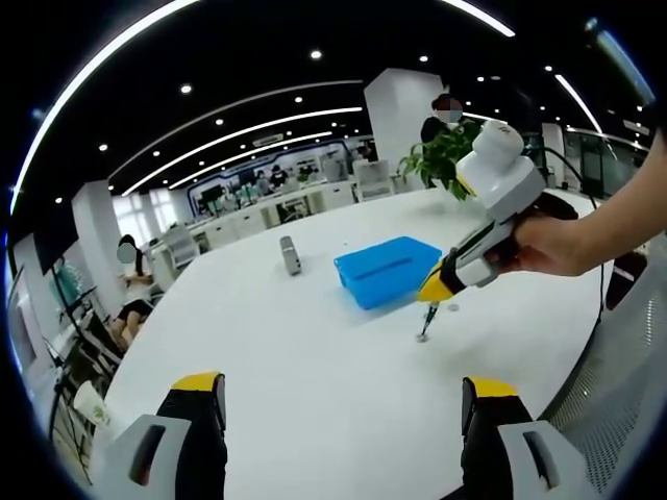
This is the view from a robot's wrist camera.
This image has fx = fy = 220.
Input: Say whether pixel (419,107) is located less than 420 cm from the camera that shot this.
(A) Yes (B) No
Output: A
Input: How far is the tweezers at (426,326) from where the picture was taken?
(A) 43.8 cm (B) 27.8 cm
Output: B
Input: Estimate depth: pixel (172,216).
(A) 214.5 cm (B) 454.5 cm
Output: B
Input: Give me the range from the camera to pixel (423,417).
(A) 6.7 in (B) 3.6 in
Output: A
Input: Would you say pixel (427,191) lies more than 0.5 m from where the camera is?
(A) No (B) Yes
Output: B
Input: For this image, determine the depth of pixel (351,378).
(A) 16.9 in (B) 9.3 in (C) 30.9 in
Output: B
